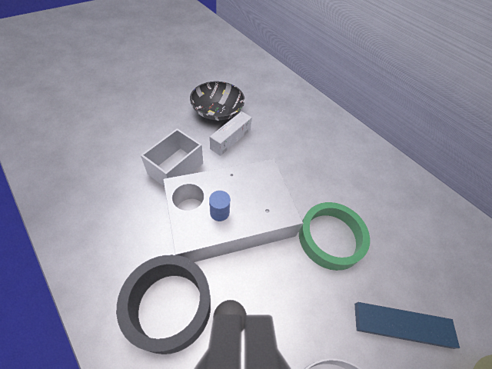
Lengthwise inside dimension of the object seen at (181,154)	0.070 m
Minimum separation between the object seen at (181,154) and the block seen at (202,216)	0.005 m
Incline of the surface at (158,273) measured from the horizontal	90°
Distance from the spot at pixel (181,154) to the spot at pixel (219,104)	0.149 m
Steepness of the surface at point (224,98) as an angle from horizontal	31°
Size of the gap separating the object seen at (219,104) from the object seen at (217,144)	0.006 m
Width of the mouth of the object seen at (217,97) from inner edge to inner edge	0.099 m
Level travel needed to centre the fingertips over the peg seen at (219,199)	0.166 m
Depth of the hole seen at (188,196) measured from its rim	0.041 m
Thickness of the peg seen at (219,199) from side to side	0.027 m
